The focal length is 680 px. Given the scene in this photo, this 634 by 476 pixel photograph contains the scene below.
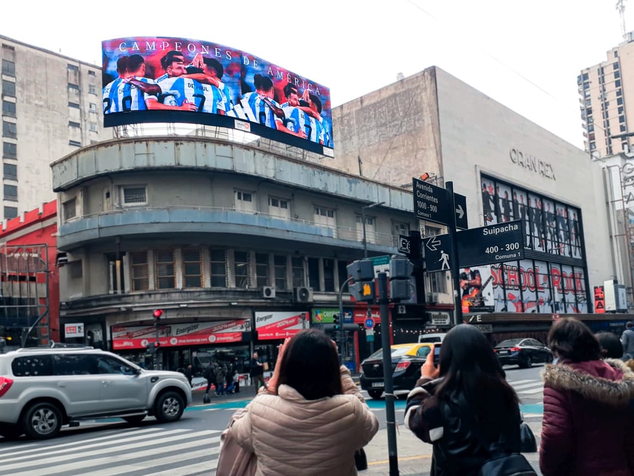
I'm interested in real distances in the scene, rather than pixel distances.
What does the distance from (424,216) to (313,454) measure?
7694 millimetres

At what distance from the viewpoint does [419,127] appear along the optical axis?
1891 inches

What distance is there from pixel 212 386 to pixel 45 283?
9245 mm

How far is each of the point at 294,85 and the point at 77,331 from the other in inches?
655

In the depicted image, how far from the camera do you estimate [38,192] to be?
209 ft

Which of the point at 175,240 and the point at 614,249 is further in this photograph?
the point at 614,249

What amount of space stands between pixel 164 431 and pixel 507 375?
16366mm

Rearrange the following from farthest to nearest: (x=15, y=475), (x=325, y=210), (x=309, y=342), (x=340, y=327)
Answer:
(x=325, y=210) → (x=340, y=327) → (x=15, y=475) → (x=309, y=342)

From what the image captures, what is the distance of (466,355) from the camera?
11.6 ft

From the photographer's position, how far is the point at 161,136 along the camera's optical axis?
96.2ft

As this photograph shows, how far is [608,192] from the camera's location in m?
71.7

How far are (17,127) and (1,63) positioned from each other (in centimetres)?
570

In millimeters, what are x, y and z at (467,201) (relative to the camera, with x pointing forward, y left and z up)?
(48550, -10747, 2629)

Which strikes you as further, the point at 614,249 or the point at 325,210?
the point at 614,249

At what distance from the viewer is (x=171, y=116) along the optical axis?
31.1 metres

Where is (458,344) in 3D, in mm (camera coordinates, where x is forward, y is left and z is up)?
(3579, -741, -559)

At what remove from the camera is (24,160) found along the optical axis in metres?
62.7

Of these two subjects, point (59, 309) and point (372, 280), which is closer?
point (372, 280)

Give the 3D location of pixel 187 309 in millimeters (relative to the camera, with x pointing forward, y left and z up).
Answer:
(28960, 5485, -3042)

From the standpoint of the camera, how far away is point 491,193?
52.7 m

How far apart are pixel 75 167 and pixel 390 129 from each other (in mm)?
26351

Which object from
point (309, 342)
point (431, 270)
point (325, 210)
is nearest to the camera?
point (309, 342)

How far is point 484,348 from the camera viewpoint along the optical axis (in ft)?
11.7
